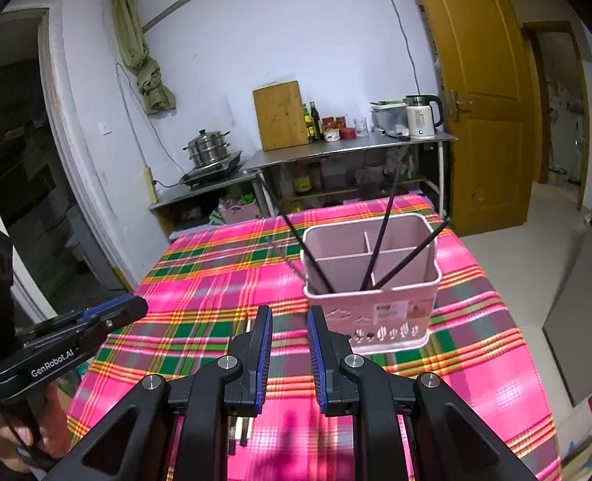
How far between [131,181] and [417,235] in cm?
149.7

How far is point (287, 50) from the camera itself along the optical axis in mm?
1284

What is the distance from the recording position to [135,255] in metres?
1.261

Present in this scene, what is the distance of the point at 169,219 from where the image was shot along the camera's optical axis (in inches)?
59.58

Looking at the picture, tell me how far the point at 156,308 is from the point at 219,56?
165.6cm

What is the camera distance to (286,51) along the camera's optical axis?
1.288m

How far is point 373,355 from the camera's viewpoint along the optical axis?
0.927 ft

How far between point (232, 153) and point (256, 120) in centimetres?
29.6

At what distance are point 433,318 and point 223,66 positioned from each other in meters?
1.799

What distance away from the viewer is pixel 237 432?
0.733 feet

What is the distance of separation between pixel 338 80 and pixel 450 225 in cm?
114.5

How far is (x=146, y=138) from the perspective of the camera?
134.0 centimetres

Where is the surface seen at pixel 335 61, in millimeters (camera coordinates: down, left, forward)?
(-1164, -267, 1301)

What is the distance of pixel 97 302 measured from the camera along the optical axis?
5.622 ft

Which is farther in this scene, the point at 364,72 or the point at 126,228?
the point at 364,72

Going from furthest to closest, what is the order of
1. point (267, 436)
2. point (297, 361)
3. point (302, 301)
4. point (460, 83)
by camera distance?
point (460, 83), point (302, 301), point (297, 361), point (267, 436)

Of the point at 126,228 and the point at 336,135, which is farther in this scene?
the point at 336,135

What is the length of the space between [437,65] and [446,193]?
821 mm

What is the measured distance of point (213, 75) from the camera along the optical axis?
1.379 m

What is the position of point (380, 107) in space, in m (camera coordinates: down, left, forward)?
(-0.772, -0.492, 1.242)

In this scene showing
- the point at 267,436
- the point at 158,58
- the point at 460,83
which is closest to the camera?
the point at 267,436

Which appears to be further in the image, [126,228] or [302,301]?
[126,228]

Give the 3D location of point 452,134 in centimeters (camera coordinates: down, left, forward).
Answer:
(-61.6, -90.1, 113.7)
